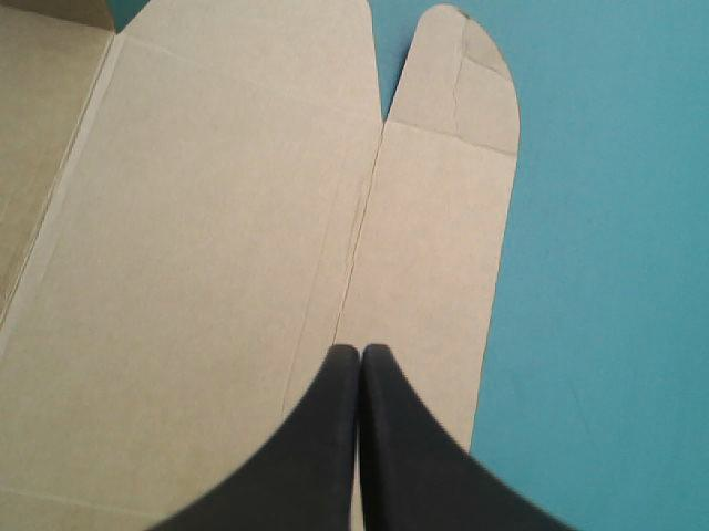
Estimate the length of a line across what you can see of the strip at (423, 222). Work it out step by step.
Actual size: about 9.9 cm
Endpoints: (365, 213), (503, 236)
Apparent size = sqrt((503 - 365)^2 + (236 - 213)^2) = 140 px
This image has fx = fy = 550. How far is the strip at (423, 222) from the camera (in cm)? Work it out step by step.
Depth = focal length * actual size / apparent size = 550 * 9.9 / 140 = 38.9 cm
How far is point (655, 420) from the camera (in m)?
0.373
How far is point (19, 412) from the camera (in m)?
0.305
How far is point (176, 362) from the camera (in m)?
0.325
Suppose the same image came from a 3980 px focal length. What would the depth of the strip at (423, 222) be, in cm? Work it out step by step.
Depth = focal length * actual size / apparent size = 3980 * 9.9 / 140 = 281.4 cm
